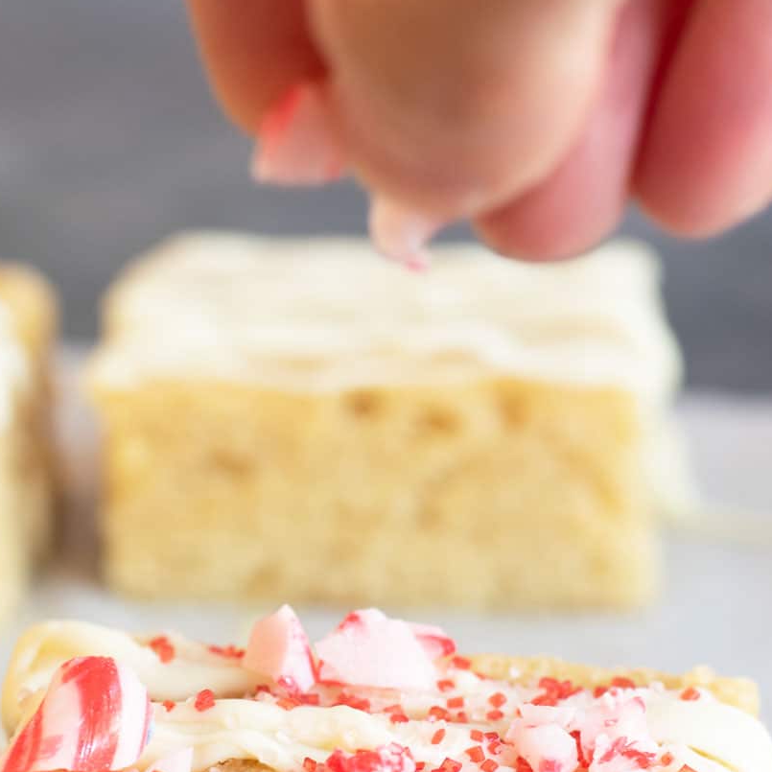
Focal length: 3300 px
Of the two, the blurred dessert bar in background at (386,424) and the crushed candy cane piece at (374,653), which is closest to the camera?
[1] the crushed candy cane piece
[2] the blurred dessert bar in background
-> [1]
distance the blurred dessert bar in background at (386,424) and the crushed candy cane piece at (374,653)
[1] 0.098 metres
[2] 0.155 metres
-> [1]
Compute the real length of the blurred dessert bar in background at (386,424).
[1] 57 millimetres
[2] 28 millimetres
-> [1]
